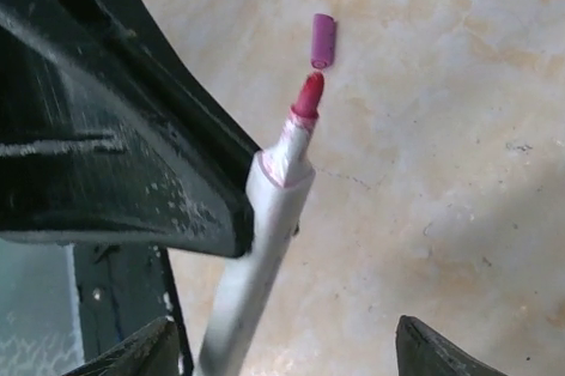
The lateral correction needed for the pink cap near x=324, y=26 is to the right.
The along-axis distance from the fingertips to the pink cap near x=324, y=26 works out to 22.0 cm.
